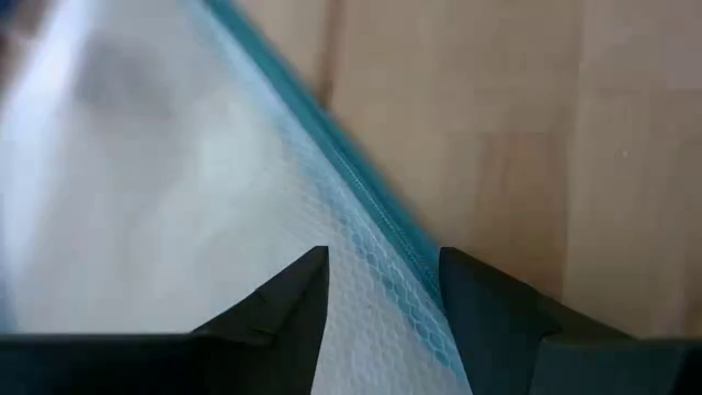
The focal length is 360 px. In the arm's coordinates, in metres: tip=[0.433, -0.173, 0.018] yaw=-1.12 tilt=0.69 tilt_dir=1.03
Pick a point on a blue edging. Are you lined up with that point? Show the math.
Blue edging: at (415, 247)
Spot straight below the gripper: (404, 264)
Error right in the image ≈ 0.003 m
Error up in the image ≈ 0.006 m
Image right, in the arm's axes = (cos(yaw), sin(yaw)) = (cos(-1.12), sin(-1.12)) = (0.436, -0.900)
Image up, in the arm's axes = (-sin(yaw), cos(yaw)) = (0.900, 0.436)
Move = error right × image right + error up × image up = 0.003 × (0.436, -0.900) + 0.006 × (0.900, 0.436) = (0.007, 0.000) m
Target = tip + move = (0.433, -0.173) + (0.007, 0.000) = (0.440, -0.173) m
Length of the move = √(0.007² + 0.000²) = 0.007 m
Lined up (within 0.02 m)? 0.007 < 0.02, so yes
